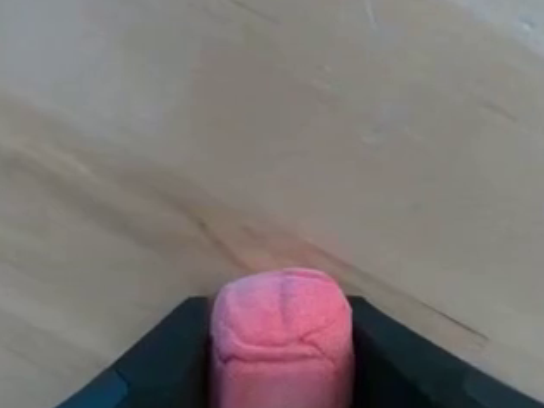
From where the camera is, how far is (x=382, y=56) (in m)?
0.089

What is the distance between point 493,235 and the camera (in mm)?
97

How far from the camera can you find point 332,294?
92 millimetres

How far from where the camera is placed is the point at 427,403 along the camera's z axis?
67mm

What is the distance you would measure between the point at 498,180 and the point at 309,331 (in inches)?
1.54

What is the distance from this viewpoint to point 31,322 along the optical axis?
104 mm

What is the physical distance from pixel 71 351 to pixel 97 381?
4.0 centimetres

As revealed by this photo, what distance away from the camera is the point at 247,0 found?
8.7cm

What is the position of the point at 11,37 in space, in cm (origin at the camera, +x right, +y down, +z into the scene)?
(-4.2, -2.7, 8.9)

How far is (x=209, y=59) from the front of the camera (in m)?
0.089

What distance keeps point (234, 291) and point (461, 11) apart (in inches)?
2.18

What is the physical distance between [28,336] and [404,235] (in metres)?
0.073

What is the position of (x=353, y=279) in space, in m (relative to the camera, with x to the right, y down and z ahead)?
(0.014, 0.013, 0.100)

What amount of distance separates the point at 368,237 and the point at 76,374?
0.062 m

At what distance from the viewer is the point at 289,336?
8.7cm

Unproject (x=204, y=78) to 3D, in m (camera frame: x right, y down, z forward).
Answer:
(-0.011, -0.020, 0.090)

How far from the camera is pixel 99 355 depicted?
10.5cm

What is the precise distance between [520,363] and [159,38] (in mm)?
85
